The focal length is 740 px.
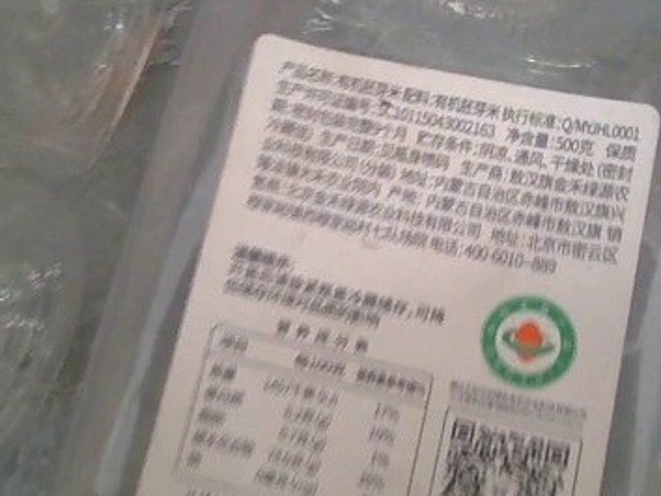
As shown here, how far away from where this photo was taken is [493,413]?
0.325 feet

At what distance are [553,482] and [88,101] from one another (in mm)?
119

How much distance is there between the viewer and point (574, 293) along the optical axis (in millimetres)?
101

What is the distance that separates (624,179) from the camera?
0.103m

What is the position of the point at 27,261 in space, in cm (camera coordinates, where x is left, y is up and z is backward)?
(6.7, -0.3, -16.1)

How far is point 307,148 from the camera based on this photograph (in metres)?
0.108

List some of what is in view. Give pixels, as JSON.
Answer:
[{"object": "flat clear bottle", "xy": [387, 368]}]

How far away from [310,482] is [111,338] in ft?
0.119

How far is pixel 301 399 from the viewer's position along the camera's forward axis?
10.2 centimetres

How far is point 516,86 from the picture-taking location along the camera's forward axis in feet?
0.354

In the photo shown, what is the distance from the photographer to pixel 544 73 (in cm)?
10.9

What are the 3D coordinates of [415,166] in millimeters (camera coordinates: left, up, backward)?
(-12, 12, -107)

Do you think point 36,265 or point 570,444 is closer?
point 570,444

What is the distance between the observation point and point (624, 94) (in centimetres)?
10.6

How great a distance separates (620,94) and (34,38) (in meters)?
0.105

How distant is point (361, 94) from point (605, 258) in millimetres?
42

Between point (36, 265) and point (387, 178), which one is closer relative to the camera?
point (387, 178)
